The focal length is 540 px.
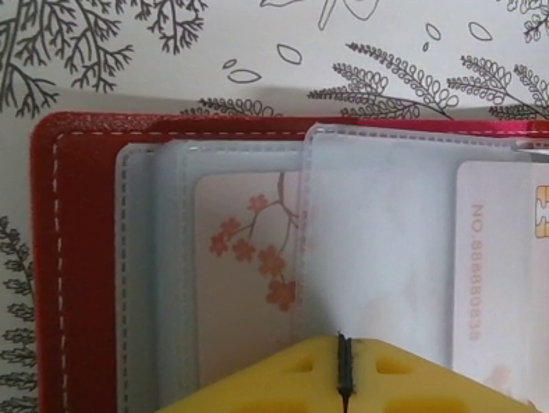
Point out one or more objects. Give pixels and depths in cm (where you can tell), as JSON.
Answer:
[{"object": "card holder", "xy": [80, 307], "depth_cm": 9.3}, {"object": "floral card", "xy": [248, 265], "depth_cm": 9.3}, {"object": "clear pocket leaf", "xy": [378, 236]}]

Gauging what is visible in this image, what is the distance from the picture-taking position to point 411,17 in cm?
11.3

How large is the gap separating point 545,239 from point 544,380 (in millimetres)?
31

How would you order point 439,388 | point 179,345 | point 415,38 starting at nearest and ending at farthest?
point 439,388 → point 179,345 → point 415,38

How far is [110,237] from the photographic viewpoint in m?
0.092

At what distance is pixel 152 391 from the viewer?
0.316ft

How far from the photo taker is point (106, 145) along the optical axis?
91mm

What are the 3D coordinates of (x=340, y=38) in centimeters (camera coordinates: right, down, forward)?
(1.3, -3.4, 10.8)

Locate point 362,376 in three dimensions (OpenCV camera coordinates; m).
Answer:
(0.013, 0.024, 0.077)

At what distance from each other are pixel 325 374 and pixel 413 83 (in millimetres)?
66

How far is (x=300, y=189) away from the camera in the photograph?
9.5cm

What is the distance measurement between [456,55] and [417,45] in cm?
1.1

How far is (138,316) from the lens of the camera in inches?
3.70

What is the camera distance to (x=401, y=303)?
0.337 feet

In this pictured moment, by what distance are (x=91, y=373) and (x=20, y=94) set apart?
0.047 meters

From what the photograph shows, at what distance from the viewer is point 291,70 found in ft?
0.344

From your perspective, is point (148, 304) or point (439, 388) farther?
point (148, 304)

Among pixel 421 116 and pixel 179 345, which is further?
pixel 421 116
